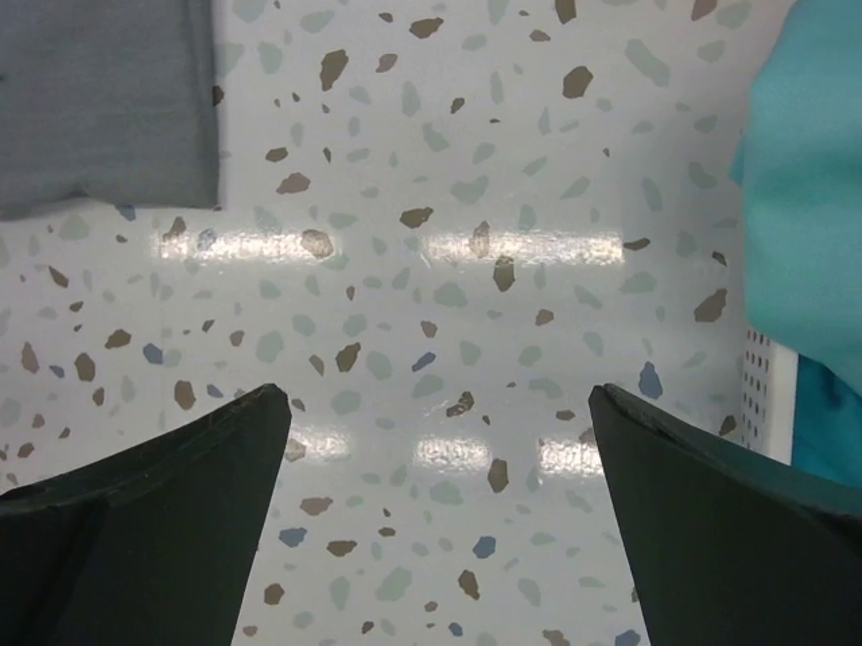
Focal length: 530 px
How far forward is the white perforated plastic basket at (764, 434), measured from the fingertips along where the gripper points (cm)? 2.8 cm
How far forward is the grey collared garment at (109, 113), measured from the fingertips along where the gripper points (cm)? 21.2 cm
To grab the grey collared garment, do I steer left or right? Left
Please say whether the white perforated plastic basket lies to the right of the robot's hand. Yep
